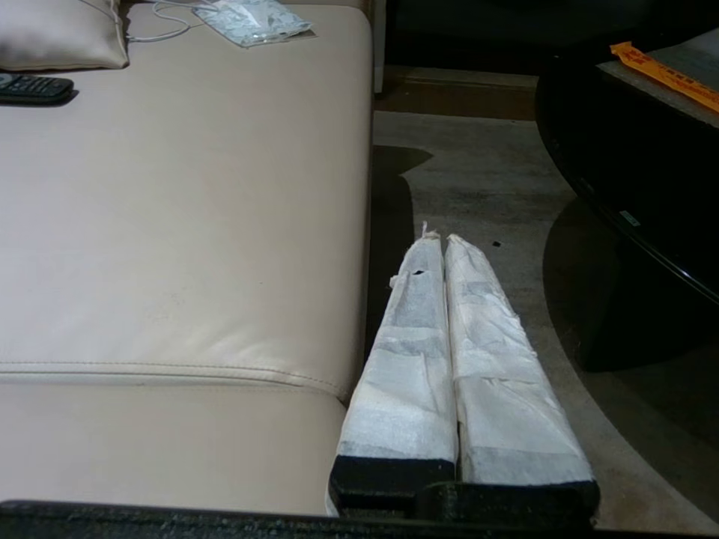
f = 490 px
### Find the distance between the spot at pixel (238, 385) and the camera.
Roughly 36.1cm from the viewpoint.

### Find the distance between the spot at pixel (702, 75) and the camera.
Roughly 76.7cm from the viewpoint.

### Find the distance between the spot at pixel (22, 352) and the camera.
Roughly 38.1cm from the viewpoint.

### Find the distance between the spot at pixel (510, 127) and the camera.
Roughly 148.4cm from the viewpoint.

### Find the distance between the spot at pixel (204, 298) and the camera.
Roughly 41.2cm from the viewpoint.

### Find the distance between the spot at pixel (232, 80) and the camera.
Roughly 66.3cm from the viewpoint.

